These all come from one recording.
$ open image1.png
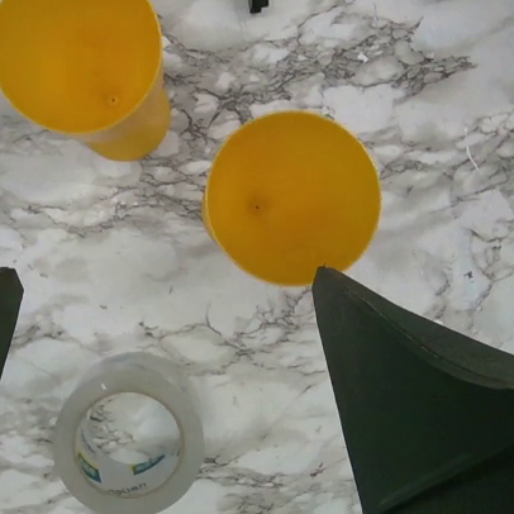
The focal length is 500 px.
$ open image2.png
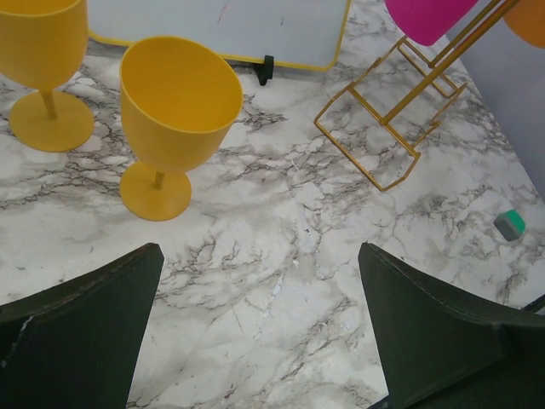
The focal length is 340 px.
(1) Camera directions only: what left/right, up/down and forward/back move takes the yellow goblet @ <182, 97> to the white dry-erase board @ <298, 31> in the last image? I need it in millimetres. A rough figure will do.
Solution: right by 110mm / up by 158mm / forward by 192mm
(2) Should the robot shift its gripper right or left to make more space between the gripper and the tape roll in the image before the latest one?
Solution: right
